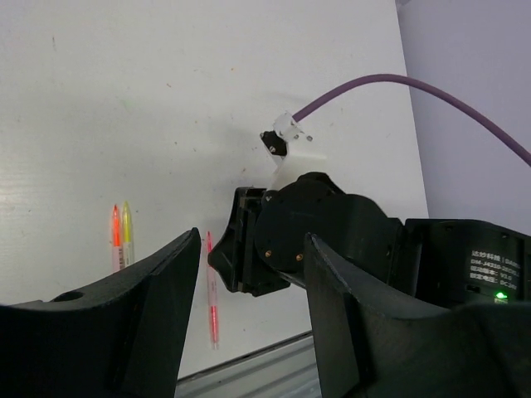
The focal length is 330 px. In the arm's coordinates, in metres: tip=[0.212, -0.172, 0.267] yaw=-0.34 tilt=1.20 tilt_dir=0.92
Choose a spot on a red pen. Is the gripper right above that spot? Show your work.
Red pen: pixel (214, 315)
Where the gripper would land: (114, 255)
Gap right in the image ≈ 0.127 m
Gap up in the image ≈ -0.070 m
Image right, in the arm's axes = (cos(yaw), sin(yaw)) = (cos(-0.34), sin(-0.34)) = (0.943, -0.333)
Image up, in the arm's axes = (-sin(yaw), cos(yaw)) = (0.333, 0.943)
Move = gap right · image right + gap up · image up = 0.127 · (0.943, -0.333) + (-0.070) · (0.333, 0.943) = (0.096, -0.108) m
Goal = tip + move = (0.212, -0.172) + (0.096, -0.108) = (0.308, -0.280) m
Distance to move = √(0.096² + (-0.108)²) = 0.144 m
Lined up (within 0.02 m)? 0.144 ≥ 0.02, so no
